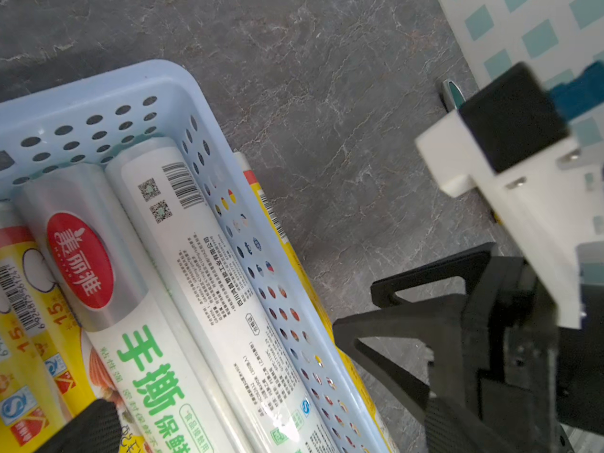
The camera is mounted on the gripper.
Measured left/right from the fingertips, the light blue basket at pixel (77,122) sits 90 mm left.
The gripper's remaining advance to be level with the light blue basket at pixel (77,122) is 98 mm.
